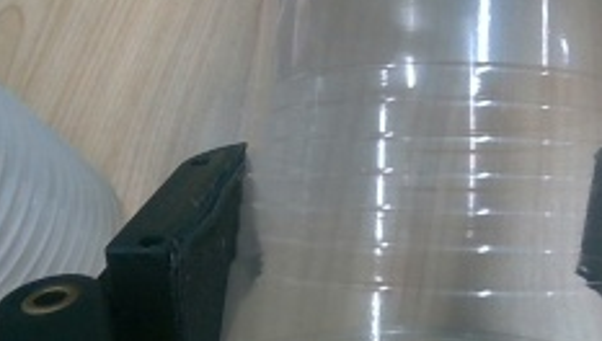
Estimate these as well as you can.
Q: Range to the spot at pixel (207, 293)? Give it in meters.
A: Seen from the camera, the spot at pixel (207, 293) lies at a depth of 0.08 m.
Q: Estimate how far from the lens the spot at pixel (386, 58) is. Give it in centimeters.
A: The z-distance from the camera to the spot at pixel (386, 58) is 7 cm.
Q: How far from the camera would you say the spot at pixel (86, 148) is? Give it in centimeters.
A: The camera is separated from the spot at pixel (86, 148) by 19 cm.
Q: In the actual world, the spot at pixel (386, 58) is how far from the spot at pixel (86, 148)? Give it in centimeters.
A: Taking depth into account, the spot at pixel (386, 58) and the spot at pixel (86, 148) are 14 cm apart.
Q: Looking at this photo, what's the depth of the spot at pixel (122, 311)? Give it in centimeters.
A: From the lens, the spot at pixel (122, 311) is about 7 cm away.
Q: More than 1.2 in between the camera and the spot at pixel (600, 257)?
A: Yes.
